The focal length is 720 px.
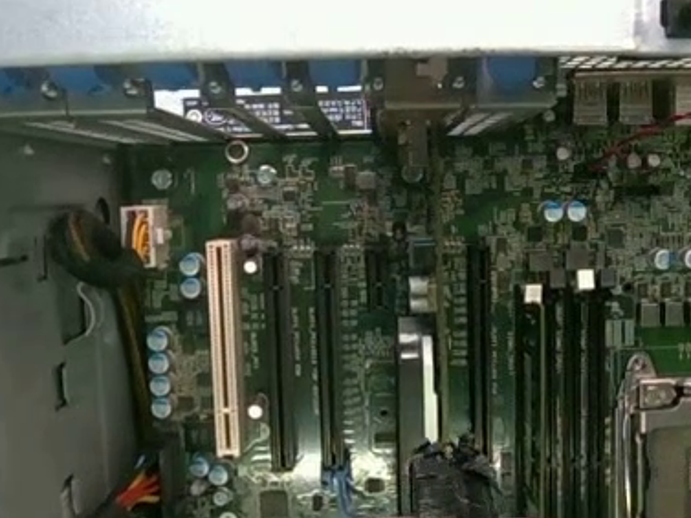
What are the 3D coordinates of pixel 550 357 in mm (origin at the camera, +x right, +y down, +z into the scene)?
(85, 41, 291)

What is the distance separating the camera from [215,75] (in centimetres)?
18.3

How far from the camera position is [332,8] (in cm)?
14.0

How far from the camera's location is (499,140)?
288 millimetres

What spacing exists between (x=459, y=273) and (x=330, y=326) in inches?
2.21

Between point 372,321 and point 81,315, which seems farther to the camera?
point 372,321

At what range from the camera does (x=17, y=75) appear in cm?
17.8

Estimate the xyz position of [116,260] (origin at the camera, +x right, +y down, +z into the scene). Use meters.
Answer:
(-0.076, 0.001, 0.250)

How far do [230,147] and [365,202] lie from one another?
0.058m

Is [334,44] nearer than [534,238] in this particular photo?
Yes

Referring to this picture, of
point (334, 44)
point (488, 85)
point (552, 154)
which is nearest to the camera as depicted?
point (334, 44)

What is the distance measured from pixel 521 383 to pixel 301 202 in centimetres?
11.7

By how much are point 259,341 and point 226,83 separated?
0.140 metres

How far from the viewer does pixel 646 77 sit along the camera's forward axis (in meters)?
0.256

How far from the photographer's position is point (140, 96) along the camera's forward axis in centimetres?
18.6

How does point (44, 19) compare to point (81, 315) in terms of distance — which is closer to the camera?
point (44, 19)

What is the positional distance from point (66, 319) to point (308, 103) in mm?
122

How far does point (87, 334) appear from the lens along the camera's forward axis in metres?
0.265

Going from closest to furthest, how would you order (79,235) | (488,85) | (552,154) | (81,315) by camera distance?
(488,85)
(79,235)
(81,315)
(552,154)

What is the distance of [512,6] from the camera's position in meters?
0.138

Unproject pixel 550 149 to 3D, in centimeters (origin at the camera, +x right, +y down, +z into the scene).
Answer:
(8.4, -4.5, 28.7)

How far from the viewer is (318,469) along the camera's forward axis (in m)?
0.302

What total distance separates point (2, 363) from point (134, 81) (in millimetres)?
89
